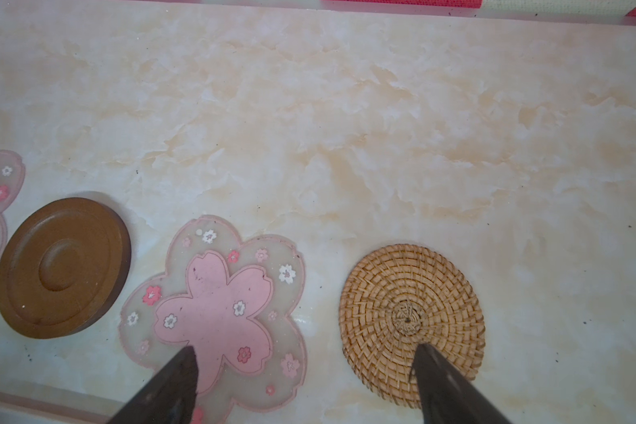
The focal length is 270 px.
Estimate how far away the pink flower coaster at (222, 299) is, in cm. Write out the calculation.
True size ~ 15.1 cm
Edge pixels: (171, 244), (284, 404)
Size in the image = sqrt((284 - 171)**2 + (404 - 244)**2) = 196 px
Distance = focal length * true size / size in the image = 270 * 15.1 / 196 = 20.8 cm
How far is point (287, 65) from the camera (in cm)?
28.1
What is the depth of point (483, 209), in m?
0.229
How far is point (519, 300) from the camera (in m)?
0.208
